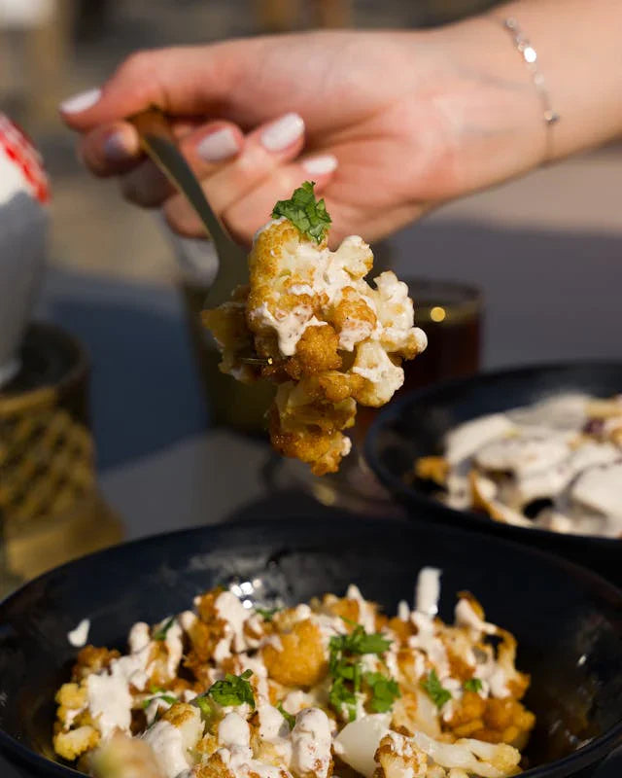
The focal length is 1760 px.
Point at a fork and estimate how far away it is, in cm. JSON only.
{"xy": [199, 203], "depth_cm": 59.3}
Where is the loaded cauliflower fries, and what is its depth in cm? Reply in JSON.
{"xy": [314, 331], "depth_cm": 48.0}
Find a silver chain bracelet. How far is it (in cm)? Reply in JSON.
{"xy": [535, 79], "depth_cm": 71.4}
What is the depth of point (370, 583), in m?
0.545
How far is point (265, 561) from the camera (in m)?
0.547
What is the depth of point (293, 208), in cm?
48.6
